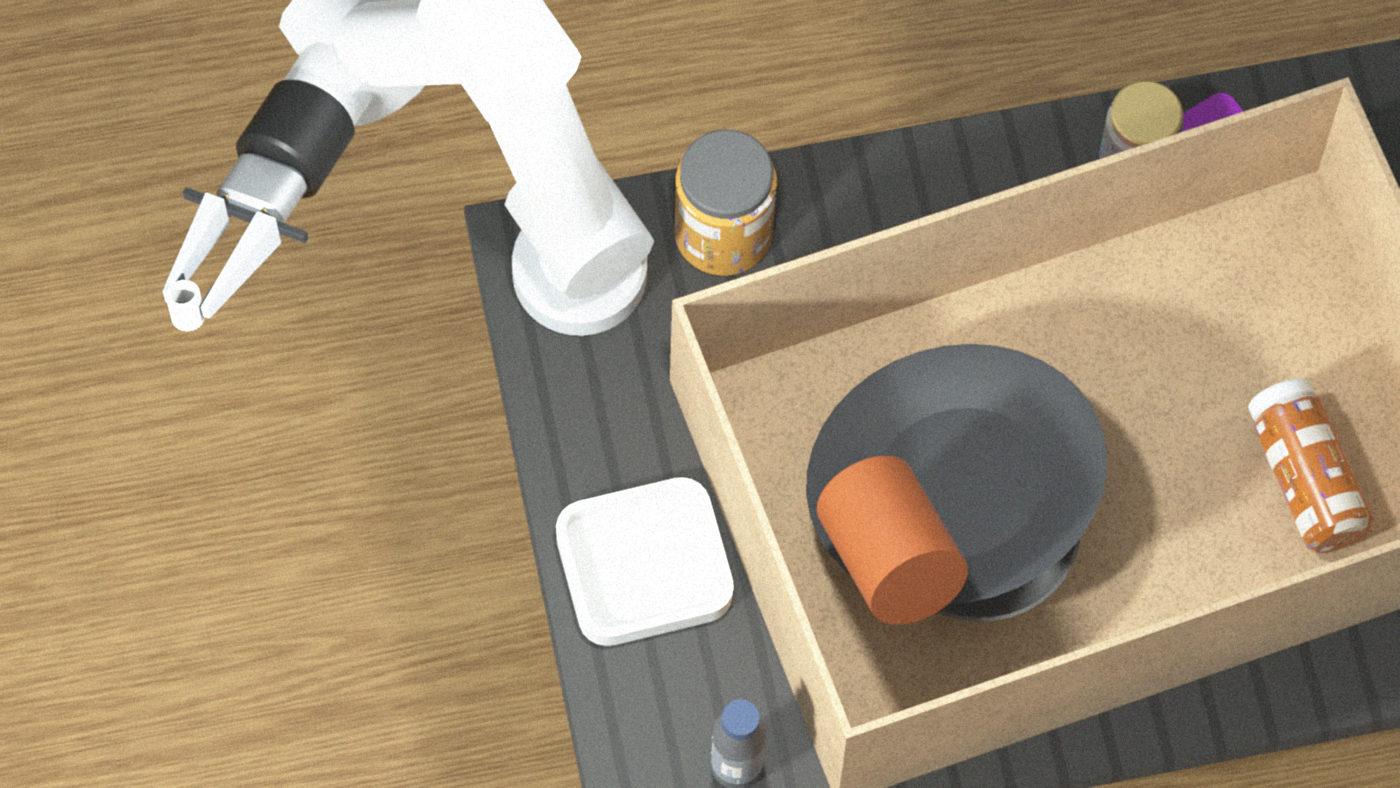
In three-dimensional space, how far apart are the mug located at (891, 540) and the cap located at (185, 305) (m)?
0.59m or so.
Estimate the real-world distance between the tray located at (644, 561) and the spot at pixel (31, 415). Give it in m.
Straight line: 0.93m.
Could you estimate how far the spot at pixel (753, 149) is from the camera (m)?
Its depth is about 4.25m.
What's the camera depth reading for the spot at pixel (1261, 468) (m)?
I'd estimate 4.28m.
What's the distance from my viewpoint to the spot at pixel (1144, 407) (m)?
4.30m from the camera.
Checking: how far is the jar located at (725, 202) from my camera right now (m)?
4.23m, roughly.
